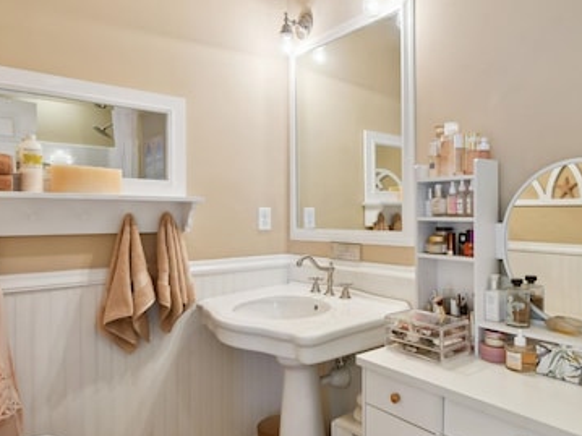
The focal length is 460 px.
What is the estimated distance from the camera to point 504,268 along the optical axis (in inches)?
59.3

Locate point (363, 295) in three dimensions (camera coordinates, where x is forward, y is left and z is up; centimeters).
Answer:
(216, -36, -37)

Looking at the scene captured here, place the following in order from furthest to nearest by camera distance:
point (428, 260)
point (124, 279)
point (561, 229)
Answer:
1. point (124, 279)
2. point (428, 260)
3. point (561, 229)

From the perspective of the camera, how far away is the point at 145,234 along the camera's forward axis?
2.25m

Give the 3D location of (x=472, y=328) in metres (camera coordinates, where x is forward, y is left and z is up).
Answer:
(1.51, -0.64, -0.39)

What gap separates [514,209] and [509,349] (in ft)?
1.56

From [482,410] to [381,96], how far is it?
4.72 feet

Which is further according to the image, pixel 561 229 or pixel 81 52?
pixel 81 52

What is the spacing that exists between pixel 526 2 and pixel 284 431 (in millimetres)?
1978

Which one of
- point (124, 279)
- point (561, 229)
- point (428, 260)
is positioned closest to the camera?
point (561, 229)

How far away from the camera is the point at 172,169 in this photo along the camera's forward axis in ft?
7.63

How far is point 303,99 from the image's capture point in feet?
8.49

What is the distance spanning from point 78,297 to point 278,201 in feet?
3.46

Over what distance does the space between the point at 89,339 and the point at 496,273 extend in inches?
67.9

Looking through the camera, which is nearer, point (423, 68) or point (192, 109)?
point (423, 68)

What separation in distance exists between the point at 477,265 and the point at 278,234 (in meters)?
1.38

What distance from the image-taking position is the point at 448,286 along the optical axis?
5.67 ft

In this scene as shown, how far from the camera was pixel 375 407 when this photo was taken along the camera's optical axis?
4.86 feet

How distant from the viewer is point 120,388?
222cm

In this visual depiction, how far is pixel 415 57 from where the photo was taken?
6.31ft

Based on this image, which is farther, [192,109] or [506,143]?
[192,109]

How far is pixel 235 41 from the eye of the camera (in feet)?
8.26

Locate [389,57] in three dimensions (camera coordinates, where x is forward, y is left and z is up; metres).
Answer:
(2.04, -0.46, 0.74)
